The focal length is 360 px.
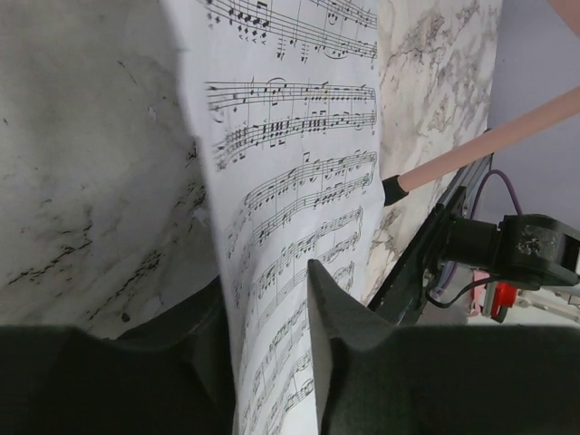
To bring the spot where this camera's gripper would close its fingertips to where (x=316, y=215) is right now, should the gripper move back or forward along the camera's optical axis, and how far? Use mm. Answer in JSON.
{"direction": "forward", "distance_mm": 63}

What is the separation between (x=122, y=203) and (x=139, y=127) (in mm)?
25

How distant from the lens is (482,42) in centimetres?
48.3

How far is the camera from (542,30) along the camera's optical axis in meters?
0.549

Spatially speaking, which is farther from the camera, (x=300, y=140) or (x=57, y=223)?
(x=300, y=140)

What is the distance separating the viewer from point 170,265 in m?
0.137

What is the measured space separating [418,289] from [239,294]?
383mm

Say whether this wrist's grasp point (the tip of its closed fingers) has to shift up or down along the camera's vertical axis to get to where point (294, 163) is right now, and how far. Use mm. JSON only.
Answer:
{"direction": "up", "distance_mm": 49}

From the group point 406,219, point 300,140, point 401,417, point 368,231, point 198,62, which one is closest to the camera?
point 401,417

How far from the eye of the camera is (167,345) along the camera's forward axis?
0.200 ft

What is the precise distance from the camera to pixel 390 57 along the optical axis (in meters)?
0.258

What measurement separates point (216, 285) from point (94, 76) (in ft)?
0.233

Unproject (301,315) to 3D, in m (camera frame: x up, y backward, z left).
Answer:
(-0.058, -0.220, -0.005)

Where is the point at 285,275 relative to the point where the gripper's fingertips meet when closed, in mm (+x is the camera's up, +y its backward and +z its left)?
(-10, -47, -3)

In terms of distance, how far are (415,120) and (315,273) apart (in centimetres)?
25.6

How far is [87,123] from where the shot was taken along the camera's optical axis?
102mm

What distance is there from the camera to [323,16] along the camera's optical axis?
6.93 inches

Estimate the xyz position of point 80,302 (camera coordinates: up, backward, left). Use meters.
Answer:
(-0.025, -0.111, 0.067)

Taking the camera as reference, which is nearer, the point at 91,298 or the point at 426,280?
the point at 91,298

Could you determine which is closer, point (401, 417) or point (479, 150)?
point (401, 417)

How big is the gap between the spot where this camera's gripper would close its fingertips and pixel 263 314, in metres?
0.039

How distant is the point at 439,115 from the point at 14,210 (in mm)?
389

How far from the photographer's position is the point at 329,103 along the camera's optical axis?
0.651 ft

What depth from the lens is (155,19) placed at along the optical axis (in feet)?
0.368

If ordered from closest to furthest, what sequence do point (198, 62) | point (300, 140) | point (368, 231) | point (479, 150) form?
1. point (198, 62)
2. point (300, 140)
3. point (479, 150)
4. point (368, 231)

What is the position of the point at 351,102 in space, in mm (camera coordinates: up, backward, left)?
(73, -217, -36)
